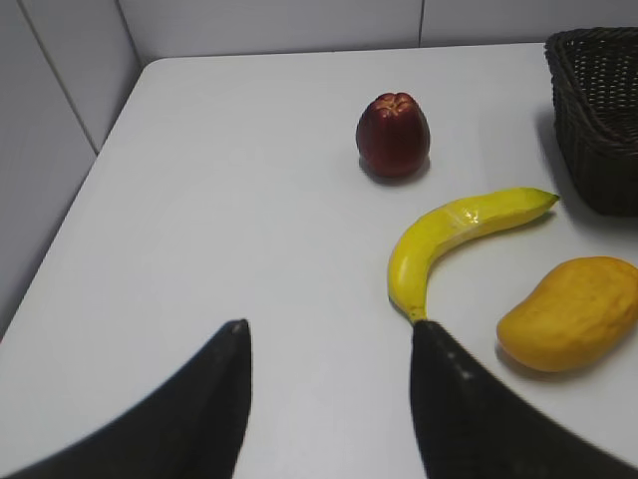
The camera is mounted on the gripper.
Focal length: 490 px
Side of the banana @ (x=454, y=238) with respect to the end effector: left or right?

right

Would the hand remain short of the banana @ (x=454, y=238) following a 0.73 metres forward move along its axis? Answer yes or no.

no

